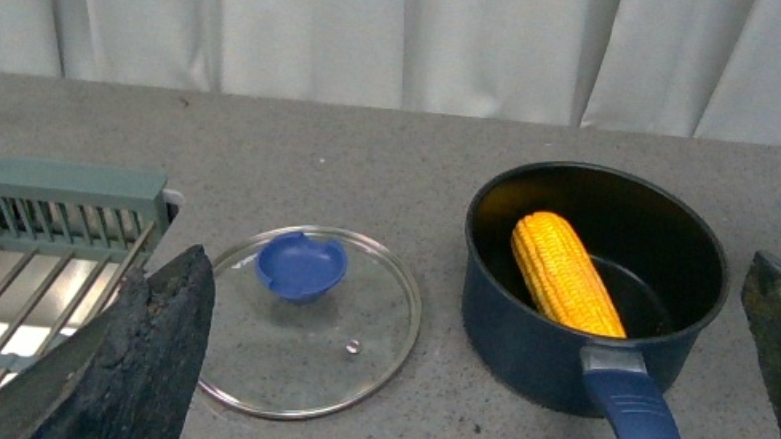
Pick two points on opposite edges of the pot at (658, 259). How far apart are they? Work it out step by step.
True size ≈ 13.8 cm
Edges: (467, 332), (689, 351)
Apparent size = √((689 - 467)² + (351 - 332)²) = 223 px
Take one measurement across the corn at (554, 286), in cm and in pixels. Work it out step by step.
True size ≈ 4.9 cm
Edges: (532, 298), (595, 266)
Apparent size = √((595 - 532)² + (298 - 266)²) = 71 px
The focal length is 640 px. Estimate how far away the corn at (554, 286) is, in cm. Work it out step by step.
Depth = focal length · true size / apparent size = 640 · 4.9 / 71 = 44.2 cm
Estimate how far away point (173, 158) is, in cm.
61.9
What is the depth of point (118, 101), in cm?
69.9
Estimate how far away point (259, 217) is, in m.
0.553
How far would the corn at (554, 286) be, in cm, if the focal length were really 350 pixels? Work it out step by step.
Depth = focal length · true size / apparent size = 350 · 4.9 / 71 = 24.2 cm
